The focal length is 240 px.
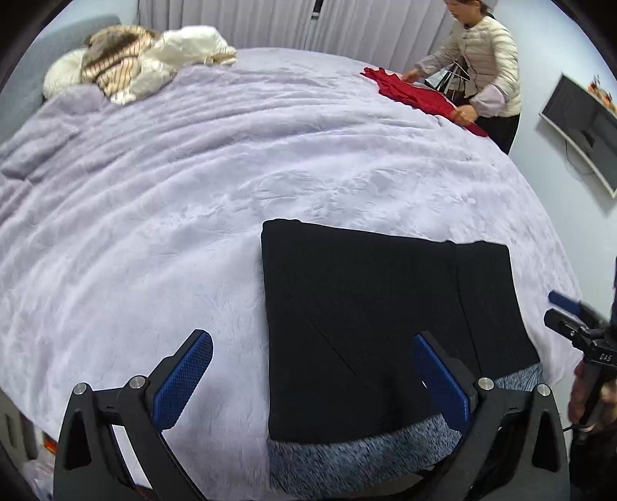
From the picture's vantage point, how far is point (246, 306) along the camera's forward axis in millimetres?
191

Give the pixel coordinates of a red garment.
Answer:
[420,96]

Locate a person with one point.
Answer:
(484, 69)

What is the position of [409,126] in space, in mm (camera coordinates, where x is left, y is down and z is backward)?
(-253, -343, -484)

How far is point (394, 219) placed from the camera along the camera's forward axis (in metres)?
0.288

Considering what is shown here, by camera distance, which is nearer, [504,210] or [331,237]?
[331,237]

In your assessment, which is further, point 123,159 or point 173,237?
point 123,159

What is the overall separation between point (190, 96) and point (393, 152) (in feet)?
1.652

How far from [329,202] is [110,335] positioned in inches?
10.98

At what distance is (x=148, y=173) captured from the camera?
10.28 inches

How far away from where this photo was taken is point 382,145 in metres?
0.391

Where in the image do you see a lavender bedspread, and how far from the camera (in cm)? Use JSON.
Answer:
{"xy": [185, 200], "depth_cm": 25.3}

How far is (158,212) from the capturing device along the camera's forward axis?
0.235 m

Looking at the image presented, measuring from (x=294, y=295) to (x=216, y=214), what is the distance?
142 mm

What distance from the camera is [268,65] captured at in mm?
649

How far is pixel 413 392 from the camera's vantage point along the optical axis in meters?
0.123

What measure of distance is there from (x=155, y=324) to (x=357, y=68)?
1.270 metres

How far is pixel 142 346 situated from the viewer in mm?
152

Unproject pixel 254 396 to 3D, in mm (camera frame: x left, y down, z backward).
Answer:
(40, 97, -152)

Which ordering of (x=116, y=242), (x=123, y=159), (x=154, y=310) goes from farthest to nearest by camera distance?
(x=123, y=159), (x=116, y=242), (x=154, y=310)
